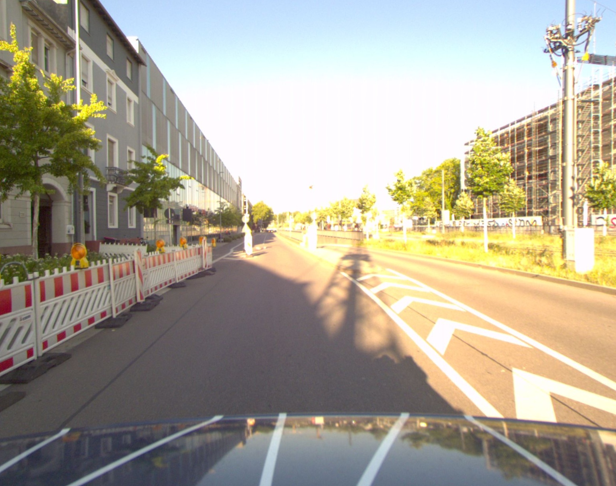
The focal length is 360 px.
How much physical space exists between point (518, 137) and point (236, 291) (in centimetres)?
8366

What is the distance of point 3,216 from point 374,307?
14653 millimetres

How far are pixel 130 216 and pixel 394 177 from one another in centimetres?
1999

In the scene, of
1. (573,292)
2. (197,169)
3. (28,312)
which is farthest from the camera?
(197,169)

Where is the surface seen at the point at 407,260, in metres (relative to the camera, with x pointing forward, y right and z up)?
(17.74, 4.69, -0.84)

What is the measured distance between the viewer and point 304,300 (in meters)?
8.44

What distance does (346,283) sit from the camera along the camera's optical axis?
1092 cm

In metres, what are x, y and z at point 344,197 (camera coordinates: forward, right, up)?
(47.17, 4.57, 5.98)

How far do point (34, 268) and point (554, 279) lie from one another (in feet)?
45.7

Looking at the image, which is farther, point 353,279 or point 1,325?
point 353,279

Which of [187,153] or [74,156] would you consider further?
[187,153]

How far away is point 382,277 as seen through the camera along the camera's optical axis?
475 inches

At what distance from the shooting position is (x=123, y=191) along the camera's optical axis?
2389 cm

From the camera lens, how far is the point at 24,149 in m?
8.60

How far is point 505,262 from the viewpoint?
45.5 feet

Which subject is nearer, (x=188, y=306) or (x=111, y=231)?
(x=188, y=306)

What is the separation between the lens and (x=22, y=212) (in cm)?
1422

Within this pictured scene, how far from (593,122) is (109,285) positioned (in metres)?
66.7

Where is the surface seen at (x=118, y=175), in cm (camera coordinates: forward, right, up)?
(2244, -1230, 440)

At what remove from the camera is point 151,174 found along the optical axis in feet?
64.2

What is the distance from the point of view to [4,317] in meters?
3.61

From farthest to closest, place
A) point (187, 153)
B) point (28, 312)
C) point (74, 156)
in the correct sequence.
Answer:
point (187, 153) → point (74, 156) → point (28, 312)

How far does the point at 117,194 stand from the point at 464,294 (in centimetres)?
2266
